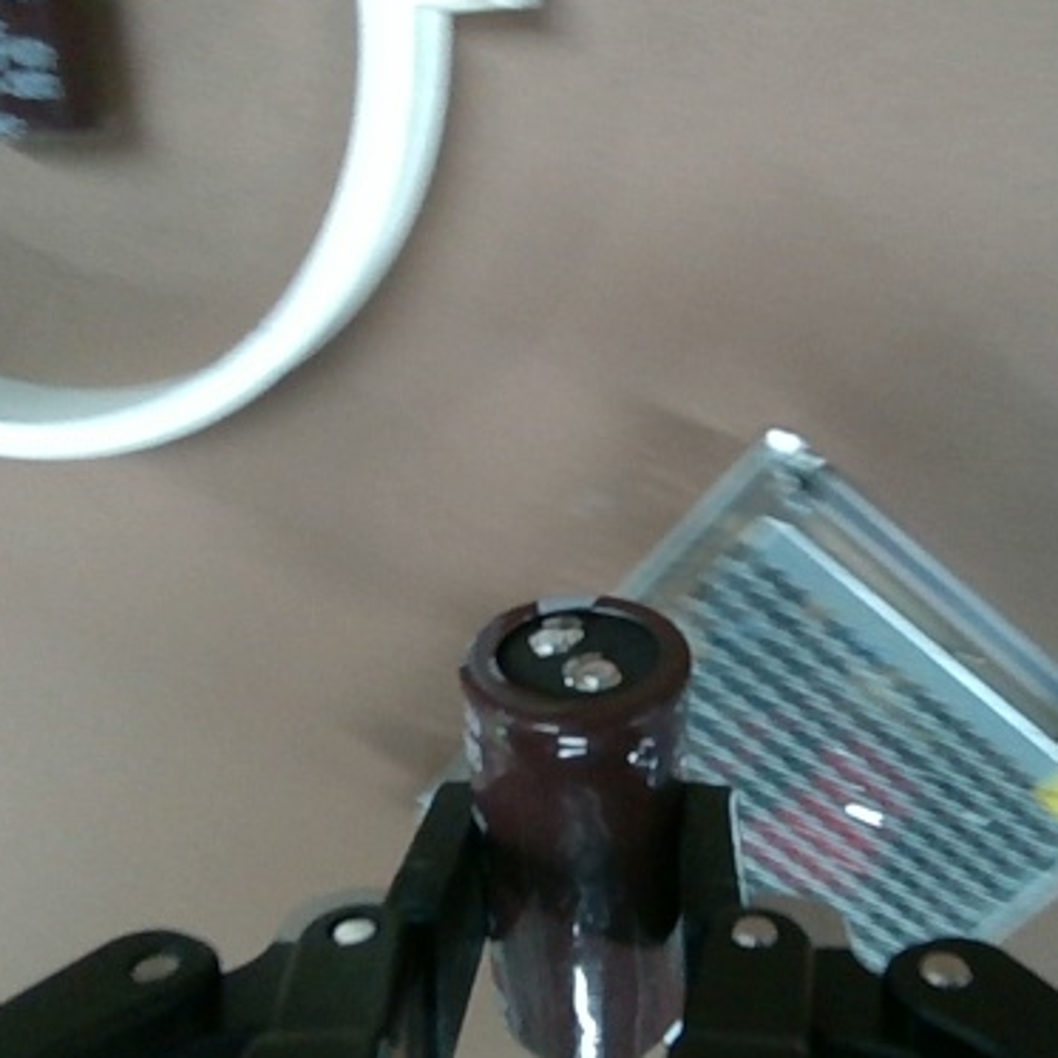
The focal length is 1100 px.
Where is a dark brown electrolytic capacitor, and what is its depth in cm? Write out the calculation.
Pixel: (580, 812)
Opposite edges: (483, 832), (679, 832)
Span in the image = 679 - 483 = 196 px
Physical span ≈ 2.6 cm
Depth = focal length · physical span / span in the image = 1100 · 2.6 / 196 = 14.6 cm
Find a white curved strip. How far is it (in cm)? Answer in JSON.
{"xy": [285, 344], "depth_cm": 21.0}
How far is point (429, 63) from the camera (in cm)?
20.0
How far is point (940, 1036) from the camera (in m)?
0.102
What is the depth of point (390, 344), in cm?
23.1
